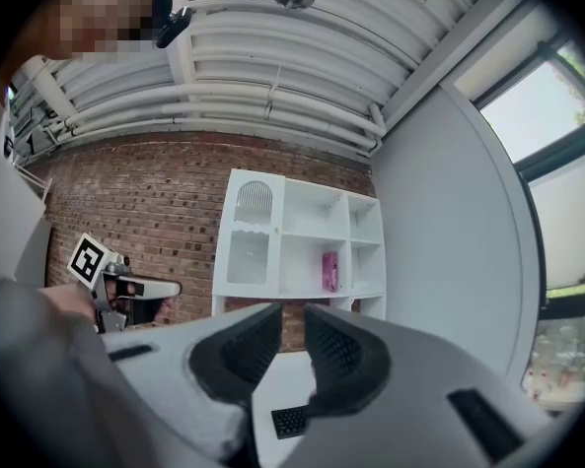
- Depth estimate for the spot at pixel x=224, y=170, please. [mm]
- Somewhere near 1039 mm.
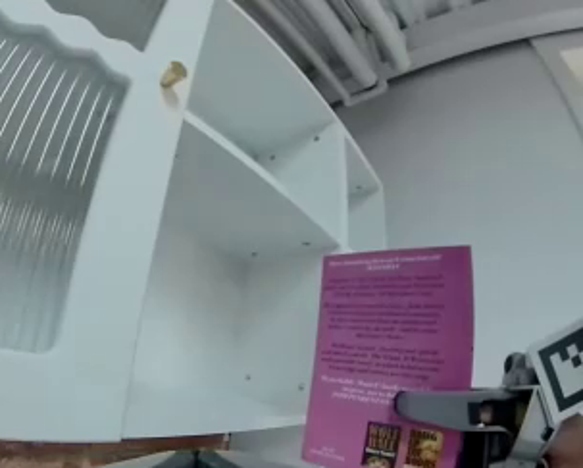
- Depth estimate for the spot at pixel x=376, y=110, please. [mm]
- Somewhere near 1446 mm.
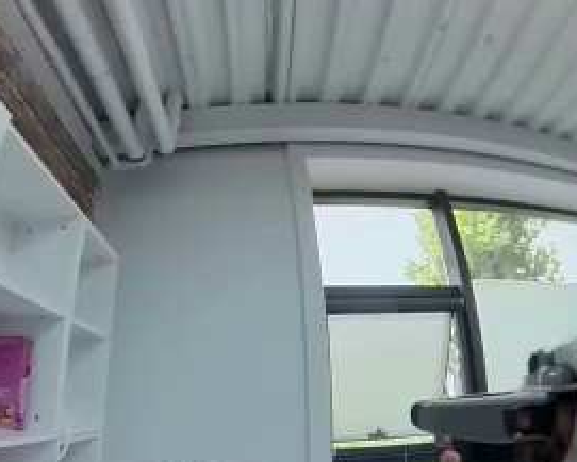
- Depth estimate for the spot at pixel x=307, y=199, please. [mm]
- Somewhere near 1653 mm.
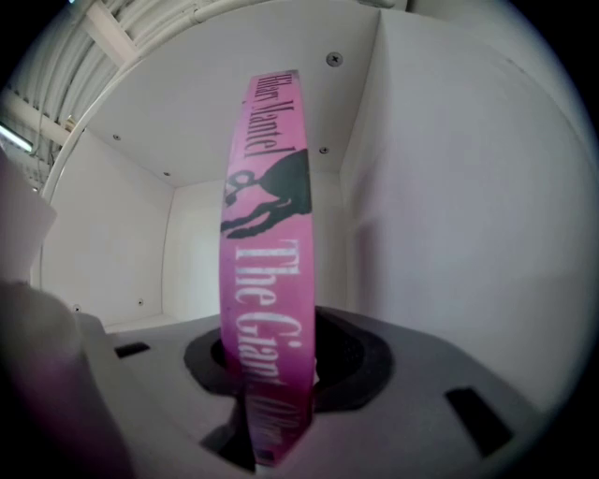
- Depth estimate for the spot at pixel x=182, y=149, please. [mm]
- Somewhere near 166 mm.
